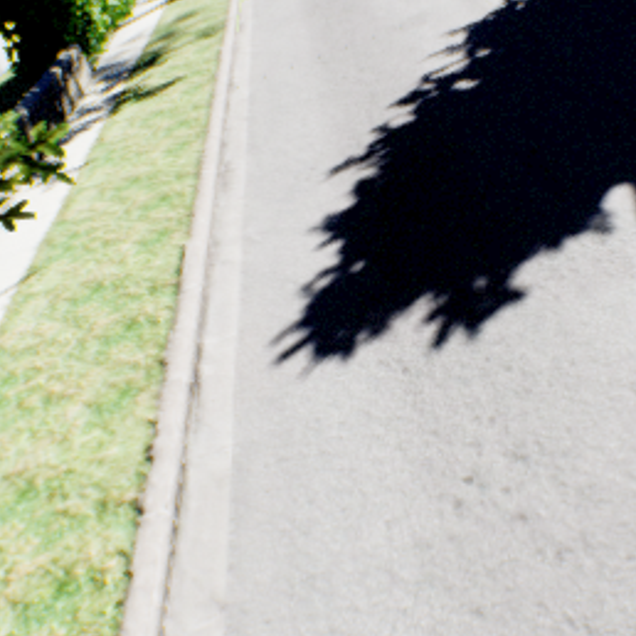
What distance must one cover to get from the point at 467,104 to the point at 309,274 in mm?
3260

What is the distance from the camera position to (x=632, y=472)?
4.07 metres

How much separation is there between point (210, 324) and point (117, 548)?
2343 millimetres

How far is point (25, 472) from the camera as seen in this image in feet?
19.7

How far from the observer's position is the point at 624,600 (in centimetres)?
357

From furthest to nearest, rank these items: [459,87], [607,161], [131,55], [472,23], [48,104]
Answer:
[131,55] > [48,104] > [472,23] > [459,87] > [607,161]

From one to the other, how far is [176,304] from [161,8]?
53.7ft

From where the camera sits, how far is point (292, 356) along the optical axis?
6099 mm

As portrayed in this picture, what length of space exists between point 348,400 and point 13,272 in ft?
17.3

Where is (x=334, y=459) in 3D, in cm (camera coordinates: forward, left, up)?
(504, -13, -84)

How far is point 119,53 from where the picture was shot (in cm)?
1775

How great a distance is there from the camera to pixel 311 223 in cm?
777

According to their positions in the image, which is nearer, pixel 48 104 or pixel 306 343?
pixel 306 343

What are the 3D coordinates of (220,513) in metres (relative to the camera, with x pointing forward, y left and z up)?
(5.07, 0.55, -1.15)

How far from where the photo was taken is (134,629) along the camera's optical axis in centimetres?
447

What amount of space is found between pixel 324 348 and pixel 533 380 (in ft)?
5.67

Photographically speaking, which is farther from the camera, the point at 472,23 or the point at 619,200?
the point at 472,23

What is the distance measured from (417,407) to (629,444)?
4.54 ft

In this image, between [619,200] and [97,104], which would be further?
[97,104]

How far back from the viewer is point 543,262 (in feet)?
19.0

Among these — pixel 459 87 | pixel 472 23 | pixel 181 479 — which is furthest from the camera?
pixel 472 23

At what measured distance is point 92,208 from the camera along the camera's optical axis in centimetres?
999

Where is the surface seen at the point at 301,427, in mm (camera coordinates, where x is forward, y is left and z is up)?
(5401, 70, -690)
